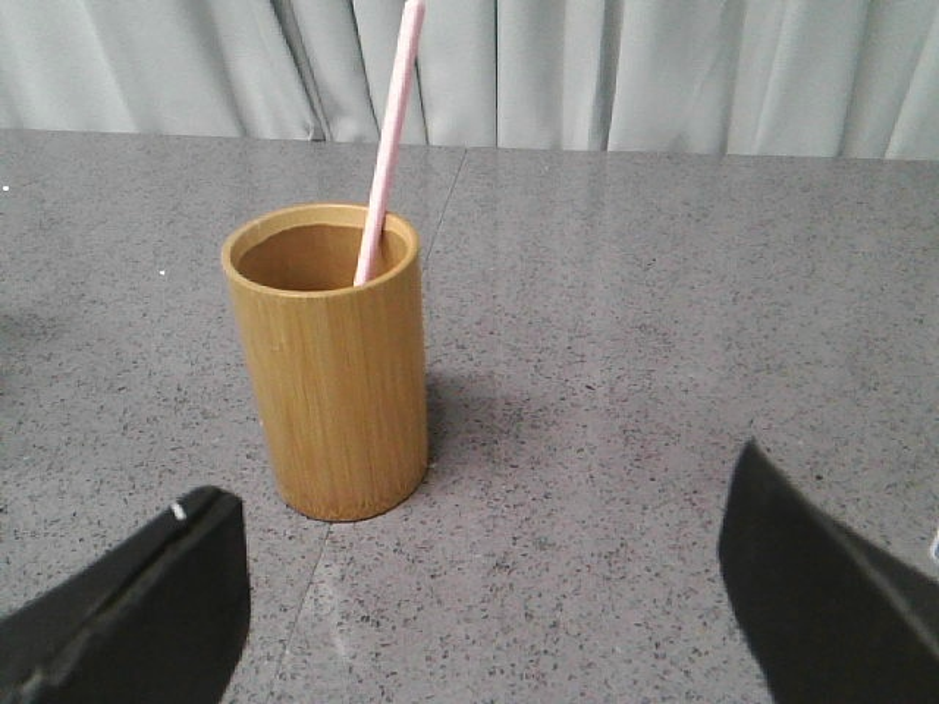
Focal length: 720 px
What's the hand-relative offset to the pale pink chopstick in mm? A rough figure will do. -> The move is 31 mm left, 66 mm up and 215 mm forward.
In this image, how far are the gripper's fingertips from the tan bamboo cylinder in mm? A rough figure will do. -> 181 mm from the fingertips.
